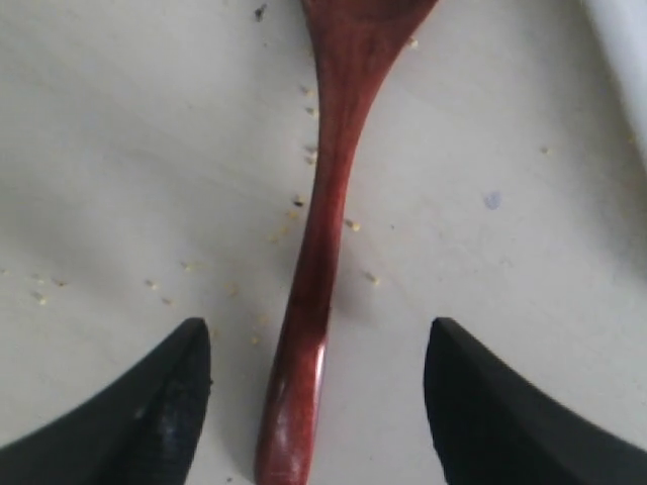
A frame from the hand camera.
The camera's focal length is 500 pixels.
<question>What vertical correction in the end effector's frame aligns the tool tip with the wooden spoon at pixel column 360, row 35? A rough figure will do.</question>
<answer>3 inches up.</answer>
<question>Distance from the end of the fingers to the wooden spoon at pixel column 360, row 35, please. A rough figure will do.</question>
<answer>3 inches.</answer>
